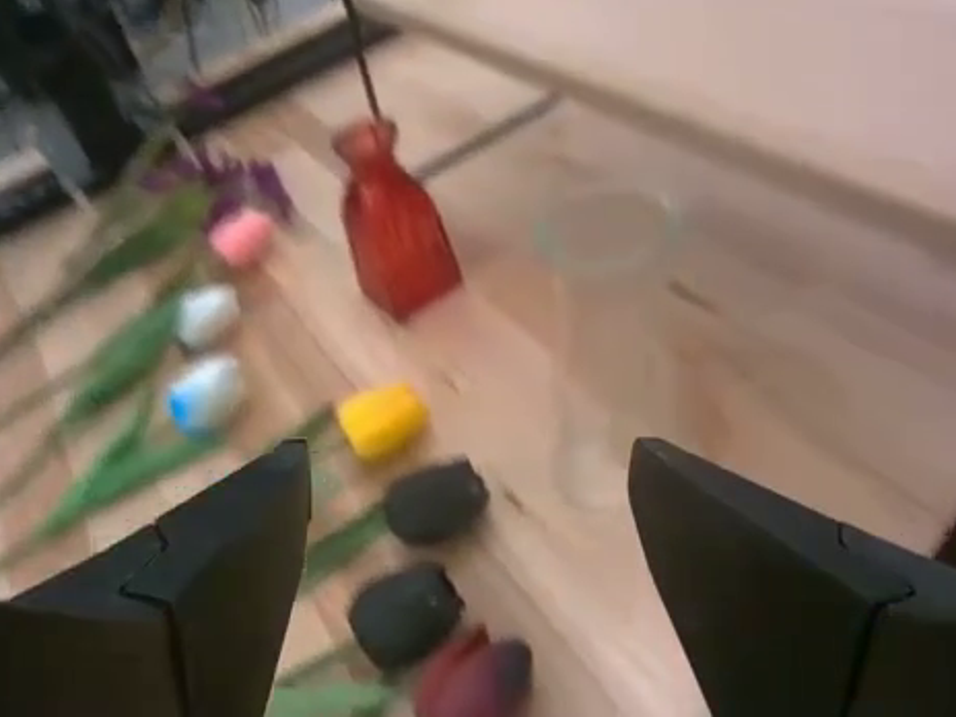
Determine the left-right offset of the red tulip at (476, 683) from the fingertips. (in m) 0.014 metres right
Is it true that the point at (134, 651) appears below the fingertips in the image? yes
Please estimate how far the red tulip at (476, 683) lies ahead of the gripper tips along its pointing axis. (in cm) 8.3 centimetres
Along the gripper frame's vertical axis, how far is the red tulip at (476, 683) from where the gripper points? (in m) 0.138 metres down
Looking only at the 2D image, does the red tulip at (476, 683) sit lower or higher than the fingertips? lower
